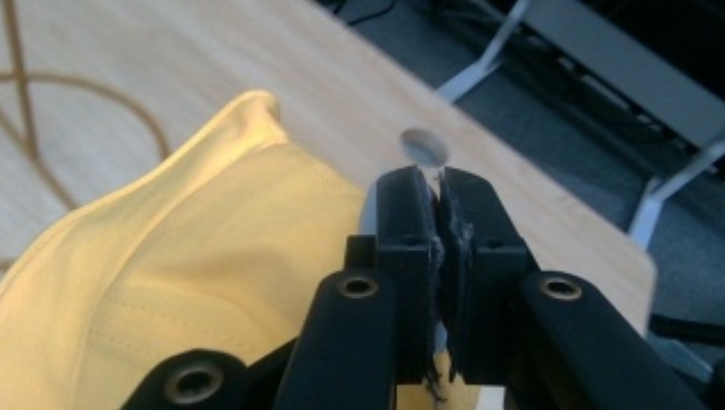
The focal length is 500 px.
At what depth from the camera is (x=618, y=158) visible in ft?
5.941

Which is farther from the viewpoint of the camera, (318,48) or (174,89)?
(318,48)

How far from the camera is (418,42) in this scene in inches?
70.56

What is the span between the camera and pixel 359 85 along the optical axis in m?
0.492

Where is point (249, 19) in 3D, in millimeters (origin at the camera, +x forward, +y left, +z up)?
(492, 112, 186)

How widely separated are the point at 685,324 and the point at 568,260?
1.031 metres

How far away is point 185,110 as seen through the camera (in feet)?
1.293

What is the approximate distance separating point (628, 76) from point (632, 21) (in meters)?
0.173

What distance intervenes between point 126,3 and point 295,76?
162 mm

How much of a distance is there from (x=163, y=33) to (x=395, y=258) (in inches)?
17.04

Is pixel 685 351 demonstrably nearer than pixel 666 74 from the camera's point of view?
Yes

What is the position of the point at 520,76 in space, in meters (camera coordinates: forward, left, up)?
(1.910, -0.624, 0.507)

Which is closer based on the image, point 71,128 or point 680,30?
point 71,128

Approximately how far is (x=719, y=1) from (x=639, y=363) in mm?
1768

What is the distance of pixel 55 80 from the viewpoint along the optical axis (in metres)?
0.366

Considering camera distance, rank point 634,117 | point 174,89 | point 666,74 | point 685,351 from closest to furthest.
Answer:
1. point 174,89
2. point 685,351
3. point 666,74
4. point 634,117

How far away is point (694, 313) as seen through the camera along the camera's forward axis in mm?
1416

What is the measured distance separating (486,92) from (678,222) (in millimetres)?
798

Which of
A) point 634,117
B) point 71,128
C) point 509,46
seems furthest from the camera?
point 509,46

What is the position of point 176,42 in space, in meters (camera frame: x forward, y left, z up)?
(0.437, 0.163, 0.144)

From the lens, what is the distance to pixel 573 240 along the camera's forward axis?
0.464 meters

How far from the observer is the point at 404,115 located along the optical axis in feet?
1.605

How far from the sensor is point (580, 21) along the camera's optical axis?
5.048 feet
